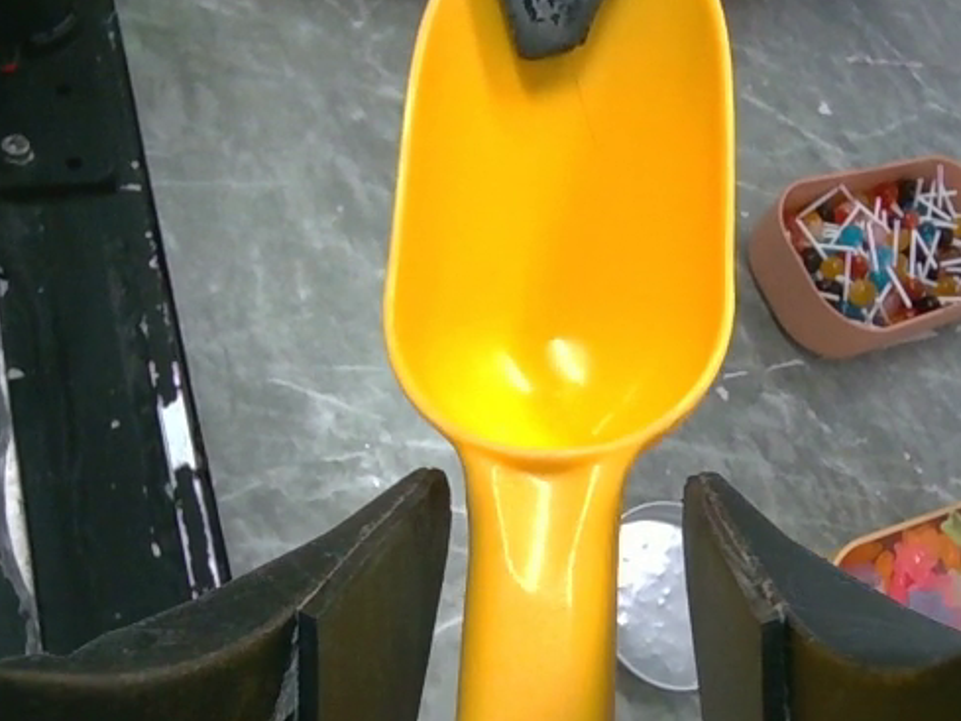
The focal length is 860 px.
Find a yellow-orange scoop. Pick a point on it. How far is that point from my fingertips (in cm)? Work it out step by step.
Where the fingertips would meet: at (566, 490), depth ~ 14.9 cm
Yellow-orange scoop: at (563, 211), depth ~ 17.6 cm
Ahead = object depth - fingertip depth = 17.6 - 14.9 = 2.7 cm
Right of the fingertips ~ -0.2 cm
Down from the fingertips ~ -5.4 cm
Straight-line distance = sqrt(ahead**2 + right**2 + down**2) = sqrt(2.7**2 + (-0.2)**2 + (-5.4)**2) = 6.0 cm
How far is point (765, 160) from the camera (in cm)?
55.2
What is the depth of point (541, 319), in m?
0.17
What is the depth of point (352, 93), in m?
0.45
